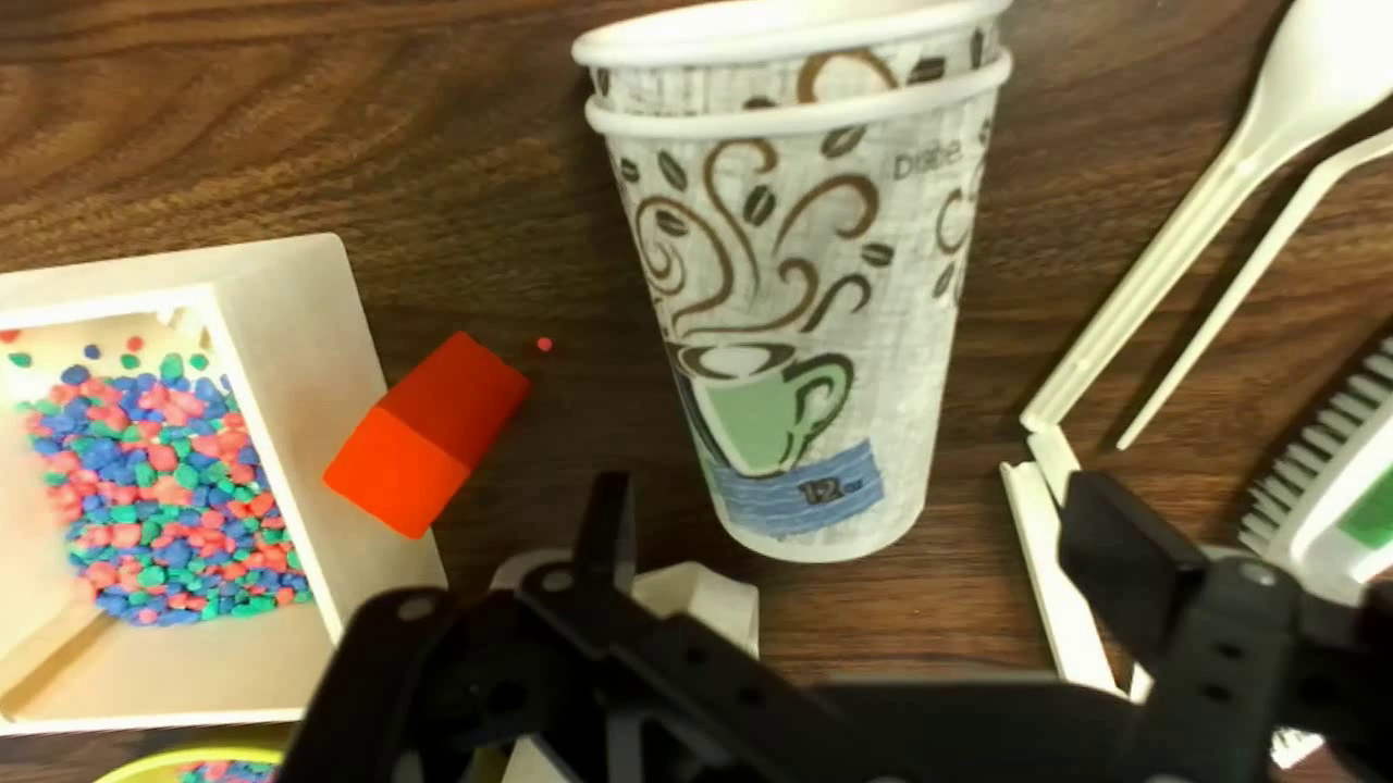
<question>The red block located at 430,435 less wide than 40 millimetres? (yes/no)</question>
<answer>yes</answer>
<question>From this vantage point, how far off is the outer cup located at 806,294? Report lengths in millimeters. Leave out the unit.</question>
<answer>157</answer>
